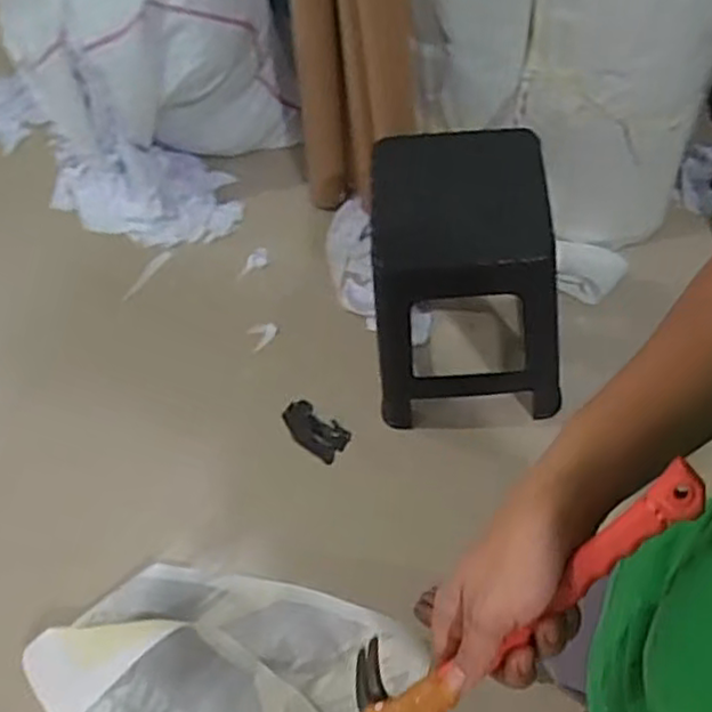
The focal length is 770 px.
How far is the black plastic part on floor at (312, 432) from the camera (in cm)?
159.4
